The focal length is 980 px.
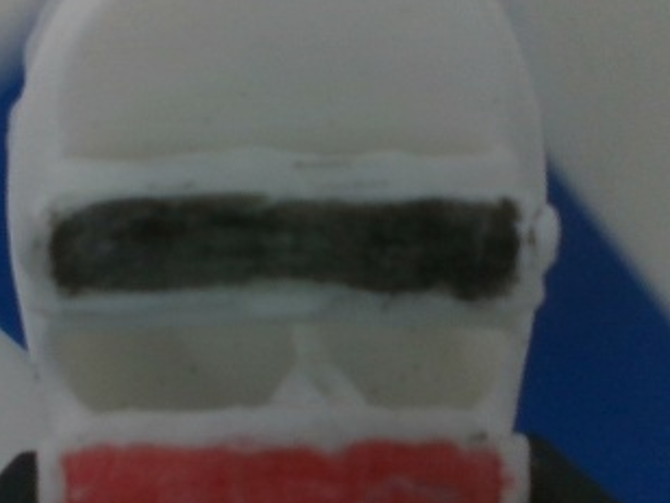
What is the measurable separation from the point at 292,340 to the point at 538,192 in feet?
0.337

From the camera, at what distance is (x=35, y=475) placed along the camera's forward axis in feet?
0.338

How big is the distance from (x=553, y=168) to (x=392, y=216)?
11.3cm

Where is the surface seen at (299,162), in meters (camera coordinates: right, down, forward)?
(-0.003, -0.008, 0.089)

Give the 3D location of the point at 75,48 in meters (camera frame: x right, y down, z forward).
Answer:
(-0.024, -0.019, 0.089)

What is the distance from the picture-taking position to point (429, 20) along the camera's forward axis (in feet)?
0.300

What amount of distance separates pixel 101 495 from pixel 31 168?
0.102ft

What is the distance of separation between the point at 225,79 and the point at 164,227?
1.5cm

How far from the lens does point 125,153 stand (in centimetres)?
8.9

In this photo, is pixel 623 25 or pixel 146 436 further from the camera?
pixel 623 25

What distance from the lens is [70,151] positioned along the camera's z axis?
8.9 centimetres

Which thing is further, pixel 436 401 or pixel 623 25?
pixel 623 25

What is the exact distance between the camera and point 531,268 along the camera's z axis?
17.4 centimetres

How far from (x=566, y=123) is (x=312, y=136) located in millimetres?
114

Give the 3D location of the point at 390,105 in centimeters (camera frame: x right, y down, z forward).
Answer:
(0.5, -1.3, 9.1)

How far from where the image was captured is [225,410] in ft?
0.296

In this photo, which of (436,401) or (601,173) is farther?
(601,173)

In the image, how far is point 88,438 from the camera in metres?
0.090

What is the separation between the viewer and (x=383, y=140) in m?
0.091

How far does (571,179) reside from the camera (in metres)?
0.196

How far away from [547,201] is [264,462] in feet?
0.398
